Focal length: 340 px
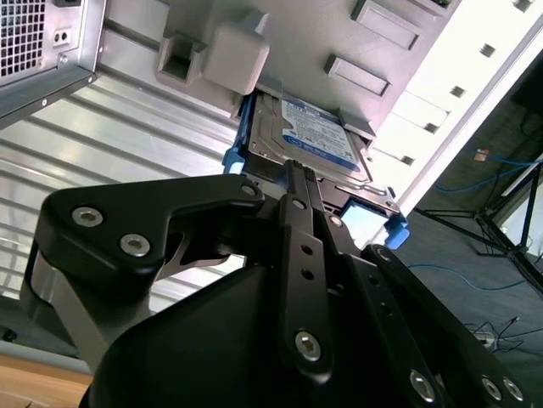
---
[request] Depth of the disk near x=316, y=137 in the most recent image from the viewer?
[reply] 24.2 centimeters
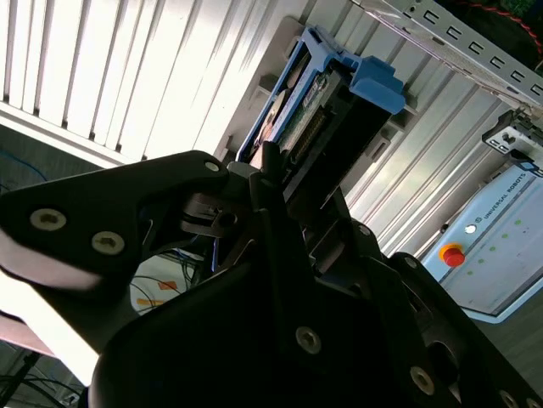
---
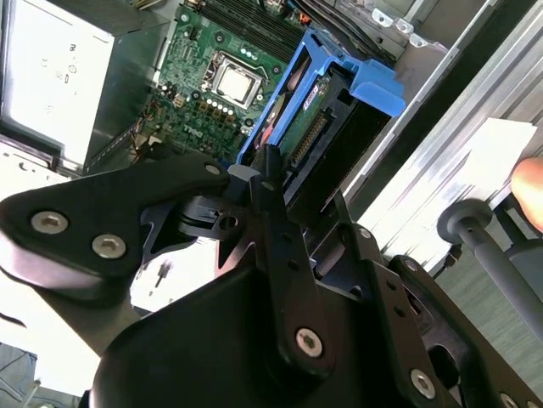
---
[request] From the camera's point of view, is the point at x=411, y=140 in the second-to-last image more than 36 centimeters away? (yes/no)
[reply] yes
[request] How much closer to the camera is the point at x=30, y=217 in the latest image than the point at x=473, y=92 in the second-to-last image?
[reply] 36.8 centimeters
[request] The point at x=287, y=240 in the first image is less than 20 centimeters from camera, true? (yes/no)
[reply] yes
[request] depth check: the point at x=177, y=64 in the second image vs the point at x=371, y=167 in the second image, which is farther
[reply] the point at x=371, y=167 in the second image
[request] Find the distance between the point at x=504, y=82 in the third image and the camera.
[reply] 41.5 centimeters
